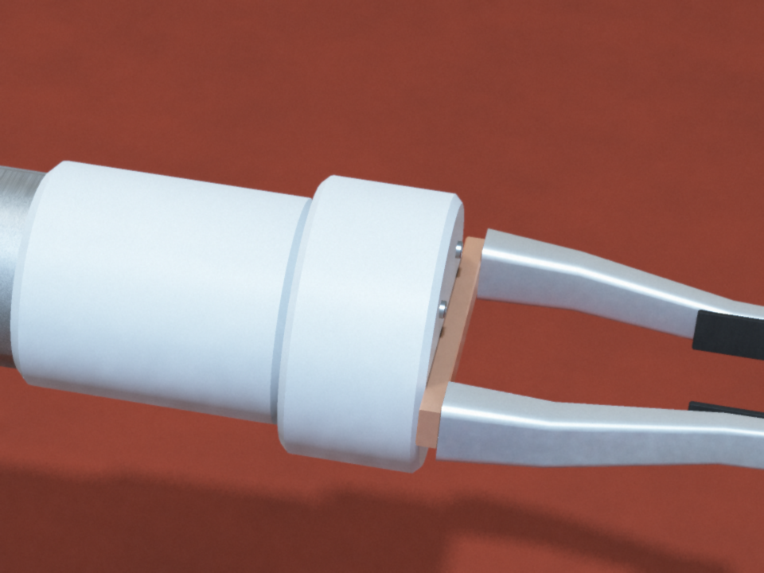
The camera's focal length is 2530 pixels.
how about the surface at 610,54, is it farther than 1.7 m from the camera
no
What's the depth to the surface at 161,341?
0.676 m
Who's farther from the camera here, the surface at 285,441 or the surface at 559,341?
the surface at 559,341
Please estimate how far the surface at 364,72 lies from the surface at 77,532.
0.393 m
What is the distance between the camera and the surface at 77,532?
0.937 m
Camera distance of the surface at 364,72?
1.261 m
